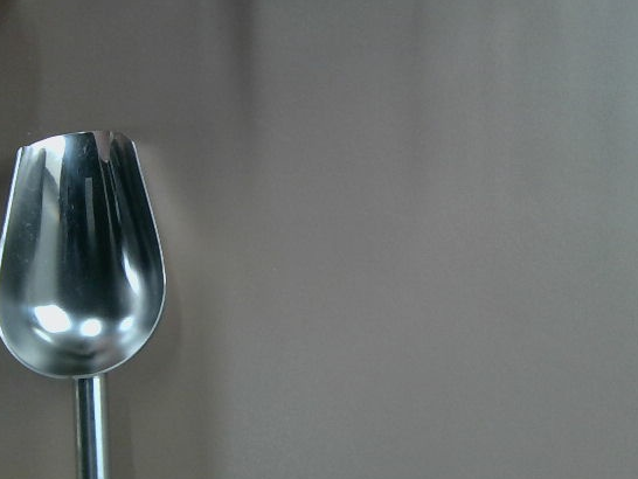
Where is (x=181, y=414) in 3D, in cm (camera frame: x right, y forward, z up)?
(-8.9, 35.1, -11.3)

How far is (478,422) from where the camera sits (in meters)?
0.359

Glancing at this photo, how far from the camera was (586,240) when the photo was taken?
1.169ft

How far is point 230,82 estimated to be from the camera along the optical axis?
0.342m

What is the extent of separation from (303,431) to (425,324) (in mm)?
106

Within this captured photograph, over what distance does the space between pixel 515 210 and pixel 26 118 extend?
12.57 inches

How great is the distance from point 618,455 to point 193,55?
38.2 centimetres

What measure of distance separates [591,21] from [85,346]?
0.374 metres

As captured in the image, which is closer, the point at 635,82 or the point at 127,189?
the point at 127,189

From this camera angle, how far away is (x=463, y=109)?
34.9 cm

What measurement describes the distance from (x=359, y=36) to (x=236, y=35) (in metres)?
0.078

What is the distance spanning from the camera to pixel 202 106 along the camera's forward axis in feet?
1.123

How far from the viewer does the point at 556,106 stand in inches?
13.84

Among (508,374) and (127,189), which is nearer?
(127,189)

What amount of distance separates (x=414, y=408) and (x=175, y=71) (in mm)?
266

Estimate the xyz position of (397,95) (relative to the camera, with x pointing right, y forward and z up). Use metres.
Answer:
(0.051, 0.347, 0.093)

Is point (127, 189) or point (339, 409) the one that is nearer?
point (127, 189)

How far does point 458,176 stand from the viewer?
35.1 centimetres

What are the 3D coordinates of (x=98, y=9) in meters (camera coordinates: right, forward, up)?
(-0.139, 0.337, 0.145)

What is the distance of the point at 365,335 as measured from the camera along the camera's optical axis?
353 mm

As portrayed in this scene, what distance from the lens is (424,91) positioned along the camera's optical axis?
34.8cm
